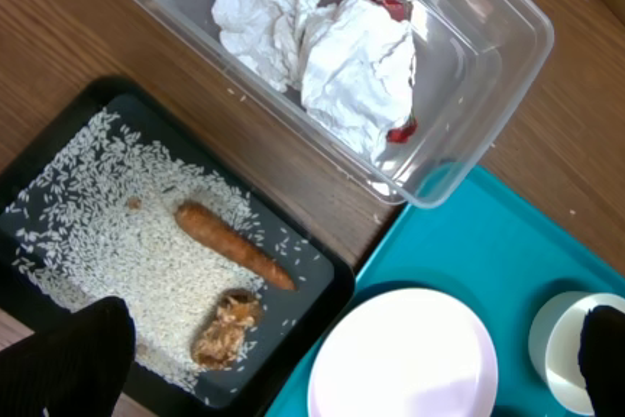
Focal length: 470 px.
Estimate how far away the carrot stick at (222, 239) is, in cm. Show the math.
Actual size ≈ 11.9 cm
Edges: (178, 208), (291, 288)
Size in the image = √((291 - 178)² + (288 - 208)²) = 138 px
Distance = focal length · actual size / size in the image = 470 · 11.9 / 138 = 40.5 cm
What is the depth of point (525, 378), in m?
0.490
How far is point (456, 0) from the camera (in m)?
0.430
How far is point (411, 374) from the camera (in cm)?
45.3
